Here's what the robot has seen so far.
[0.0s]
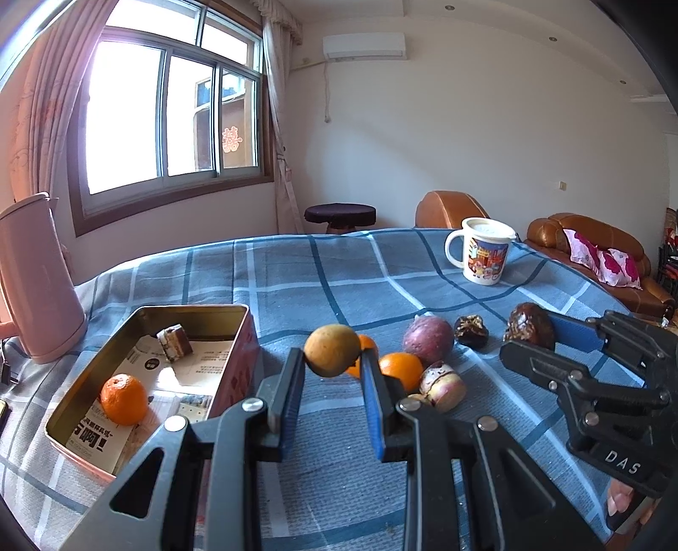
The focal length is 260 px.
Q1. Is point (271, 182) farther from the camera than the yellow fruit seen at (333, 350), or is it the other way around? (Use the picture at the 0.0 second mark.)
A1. Point (271, 182)

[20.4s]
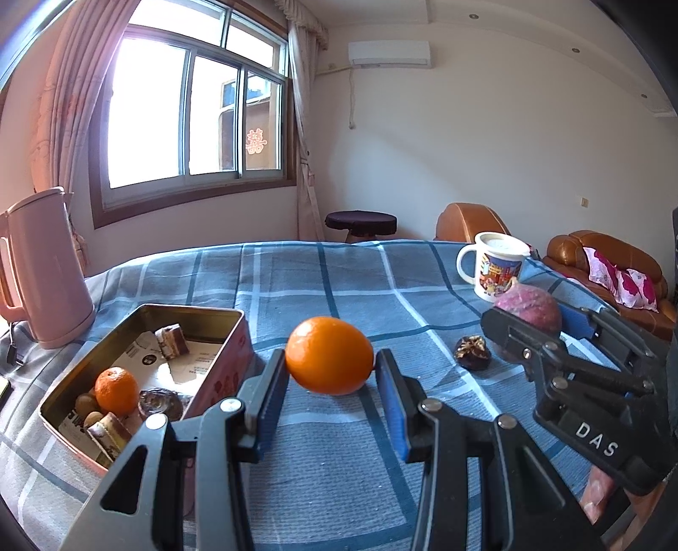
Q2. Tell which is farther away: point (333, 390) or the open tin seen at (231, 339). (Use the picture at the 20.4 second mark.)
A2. The open tin seen at (231, 339)

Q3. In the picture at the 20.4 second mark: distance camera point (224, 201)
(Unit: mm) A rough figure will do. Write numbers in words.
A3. One thousand four hundred ninety-eight millimetres

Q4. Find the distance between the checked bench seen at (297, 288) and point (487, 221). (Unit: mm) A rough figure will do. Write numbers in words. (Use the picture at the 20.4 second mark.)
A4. One thousand two hundred forty-seven millimetres

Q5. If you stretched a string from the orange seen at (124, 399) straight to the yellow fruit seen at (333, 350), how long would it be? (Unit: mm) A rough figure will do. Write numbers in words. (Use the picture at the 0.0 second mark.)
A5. One hundred seventy-eight millimetres

